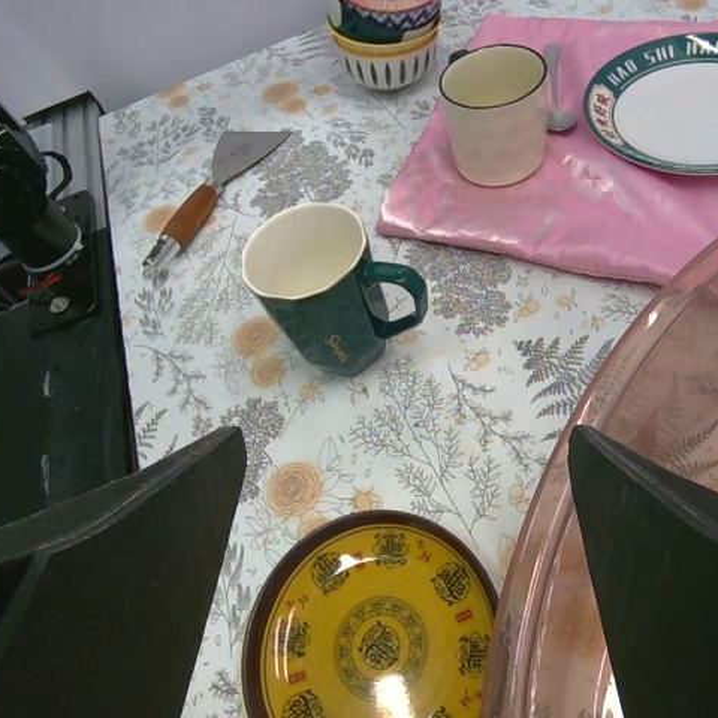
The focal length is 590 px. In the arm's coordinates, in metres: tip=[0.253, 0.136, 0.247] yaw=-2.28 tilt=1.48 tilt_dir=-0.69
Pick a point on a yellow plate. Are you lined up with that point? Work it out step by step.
Yellow plate: at (371, 627)
Spot straight below the gripper: (478, 621)
Error right in the picture ≈ -0.063 m
Error up in the picture ≈ 0.000 m
Picture right, in the arm's axes = (cos(yaw), sin(yaw)) = (cos(-2.28), sin(-2.28)) = (-0.651, -0.759)
Picture up, in the arm's axes = (-sin(yaw), cos(yaw)) = (0.759, -0.651)
Move = error right · picture right + error up · picture up = -0.063 · (-0.651, -0.759) + 0.000 · (0.759, -0.651) = (0.041, 0.048) m
Goal = tip + move = (0.253, 0.136) + (0.041, 0.048) = (0.294, 0.184) m
Distance to move = √(0.041² + 0.048²) = 0.063 m
Lined up (within 0.02 m)? 0.063 ≥ 0.02, so no
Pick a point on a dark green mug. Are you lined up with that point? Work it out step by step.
Dark green mug: at (311, 272)
Spot straight below the gripper: (478, 621)
Error right in the picture ≈ -0.093 m
Error up in the picture ≈ 0.206 m
Picture right, in the arm's axes = (cos(yaw), sin(yaw)) = (cos(-2.28), sin(-2.28)) = (-0.651, -0.759)
Picture up, in the arm's axes = (-sin(yaw), cos(yaw)) = (0.759, -0.651)
Move = error right · picture right + error up · picture up = -0.093 · (-0.651, -0.759) + 0.206 · (0.759, -0.651) = (0.217, -0.064) m
Goal = tip + move = (0.253, 0.136) + (0.217, -0.064) = (0.470, 0.072) m
Distance to move = √(0.217² + (-0.064)²) = 0.226 m
Lined up (within 0.02 m)? 0.226 ≥ 0.02, so no
